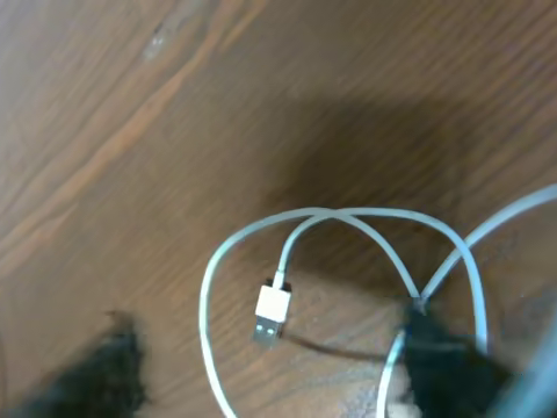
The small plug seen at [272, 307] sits 0.082 meters from the gripper's fingertips.
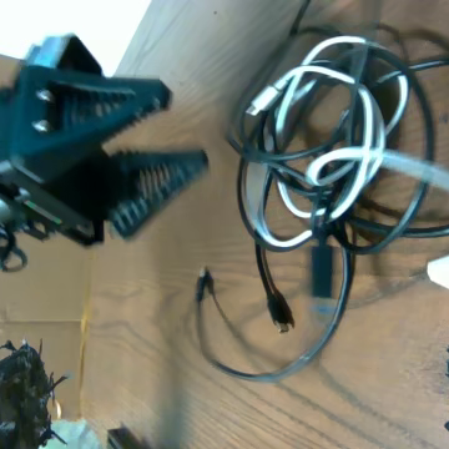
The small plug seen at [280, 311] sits 0.195 meters from the gripper's fingertips.
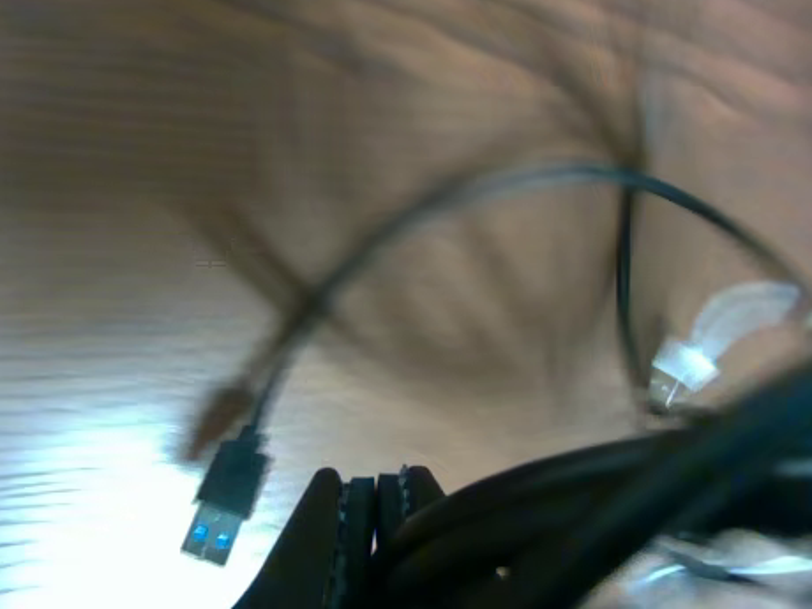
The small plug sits 0.086 meters from the gripper's fingertips.
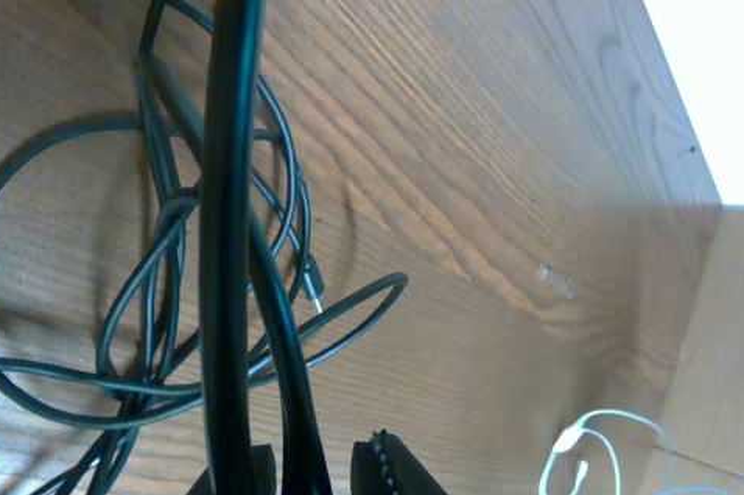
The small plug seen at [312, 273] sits 0.185 meters from the gripper's fingertips.
